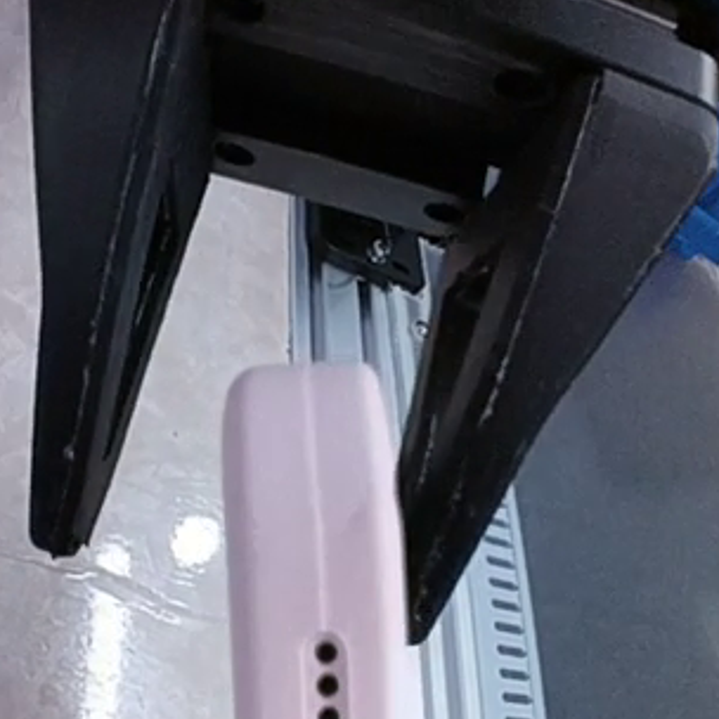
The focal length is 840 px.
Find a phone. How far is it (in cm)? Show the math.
Pixel: (308, 455)
Edge pixels: (232, 667), (402, 661)
Size in pixels = sqrt((402 - 232)^2 + (667 - 661)^2) = 170 px
Actual size: about 1.2 cm
Depth = focal length * actual size / size in pixels = 840 * 1.2 / 170 = 5.9 cm
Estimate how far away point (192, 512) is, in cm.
30.0
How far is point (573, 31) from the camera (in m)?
0.094
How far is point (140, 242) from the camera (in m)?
0.097
